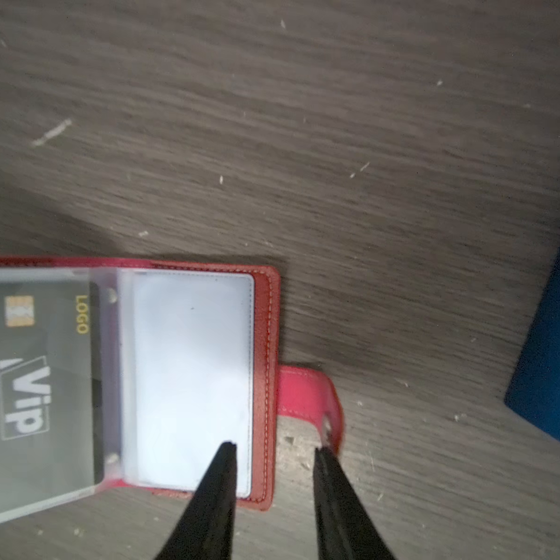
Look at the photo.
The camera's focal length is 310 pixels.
(1) If the image is split into two equal columns numbered 0 and 1 from the left, which holds the empty sleeve at pixel (192, 368), column 0 or column 1?
1. column 0
2. column 1
Solution: 1
(2) From the camera's view, to catch the dark card at pixel (7, 383) before it topples sideways into the empty sleeve at pixel (192, 368), put the support on its right or left side?
1. right
2. left
Solution: 1
(3) Suppose the dark card at pixel (7, 383) stays put and the gripper edges right from the camera's view. Does the gap between them shrink?
1. yes
2. no
Solution: 2
